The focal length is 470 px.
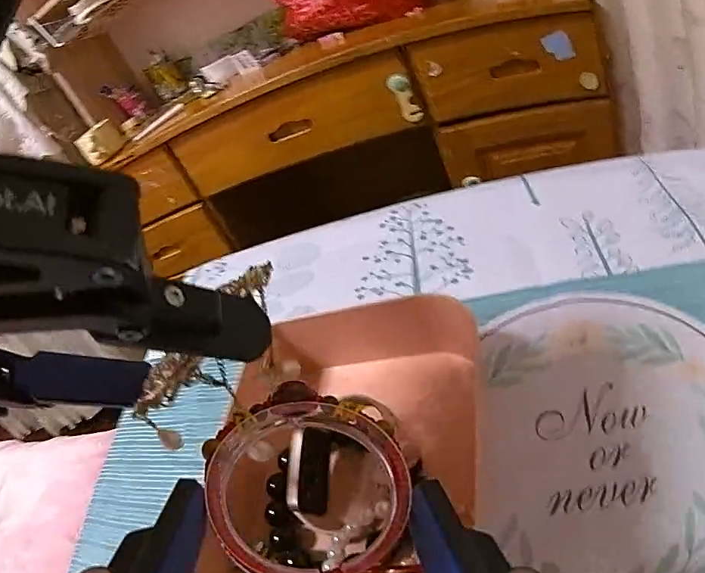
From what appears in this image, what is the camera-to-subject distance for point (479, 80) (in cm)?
72.1

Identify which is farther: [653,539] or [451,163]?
[451,163]

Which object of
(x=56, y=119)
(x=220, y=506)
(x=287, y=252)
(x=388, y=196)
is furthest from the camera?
(x=56, y=119)

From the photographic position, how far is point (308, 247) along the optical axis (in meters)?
0.409

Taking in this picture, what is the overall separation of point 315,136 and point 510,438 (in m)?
0.732

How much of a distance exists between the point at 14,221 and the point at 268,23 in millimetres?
1348

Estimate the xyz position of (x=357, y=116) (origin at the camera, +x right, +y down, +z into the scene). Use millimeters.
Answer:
(14, -307, 798)

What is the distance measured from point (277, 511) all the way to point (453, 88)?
0.733 meters

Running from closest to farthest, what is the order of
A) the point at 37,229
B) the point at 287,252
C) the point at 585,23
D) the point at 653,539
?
the point at 37,229, the point at 653,539, the point at 287,252, the point at 585,23

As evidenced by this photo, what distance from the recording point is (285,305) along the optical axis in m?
0.359

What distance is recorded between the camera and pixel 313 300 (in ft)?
1.143

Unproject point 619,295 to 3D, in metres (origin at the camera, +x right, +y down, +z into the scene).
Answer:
(0.160, -0.001, 0.245)

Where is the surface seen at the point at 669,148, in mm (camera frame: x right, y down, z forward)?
(487, -234, 571)

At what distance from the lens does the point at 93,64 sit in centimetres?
108.2

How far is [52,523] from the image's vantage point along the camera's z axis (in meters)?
0.447

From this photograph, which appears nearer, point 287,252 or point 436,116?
point 287,252

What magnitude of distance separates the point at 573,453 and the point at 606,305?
9.8cm

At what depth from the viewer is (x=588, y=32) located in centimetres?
62.1

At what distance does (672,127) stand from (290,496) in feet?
2.308

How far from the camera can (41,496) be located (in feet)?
1.603

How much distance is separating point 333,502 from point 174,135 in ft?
2.770

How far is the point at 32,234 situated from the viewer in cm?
6.3

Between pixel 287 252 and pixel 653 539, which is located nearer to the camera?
pixel 653 539
